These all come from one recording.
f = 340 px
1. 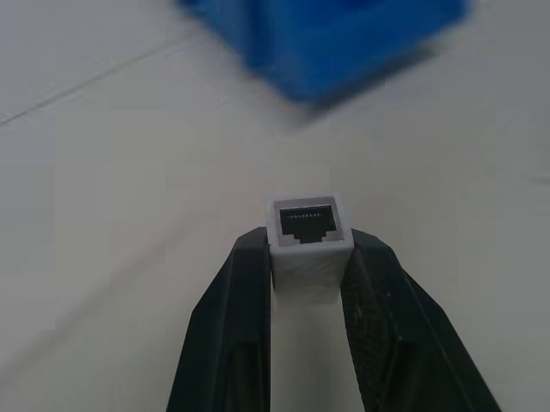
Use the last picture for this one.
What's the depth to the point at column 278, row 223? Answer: ~3.3 inches
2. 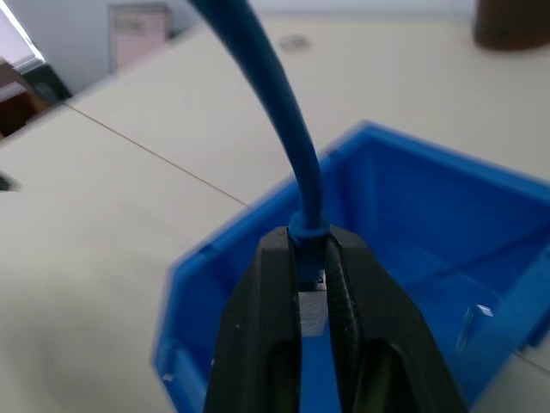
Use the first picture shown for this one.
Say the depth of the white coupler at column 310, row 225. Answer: ~3.3 inches
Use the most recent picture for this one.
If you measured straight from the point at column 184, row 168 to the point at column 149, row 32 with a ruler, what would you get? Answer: ~24.5 inches
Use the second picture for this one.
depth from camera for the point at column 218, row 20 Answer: ~2.0 inches
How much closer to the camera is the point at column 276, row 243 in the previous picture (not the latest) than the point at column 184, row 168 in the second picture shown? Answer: 11.6 inches
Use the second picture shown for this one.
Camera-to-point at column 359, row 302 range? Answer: ~2.5 inches
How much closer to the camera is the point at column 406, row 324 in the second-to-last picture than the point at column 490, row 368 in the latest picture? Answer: 1.8 inches
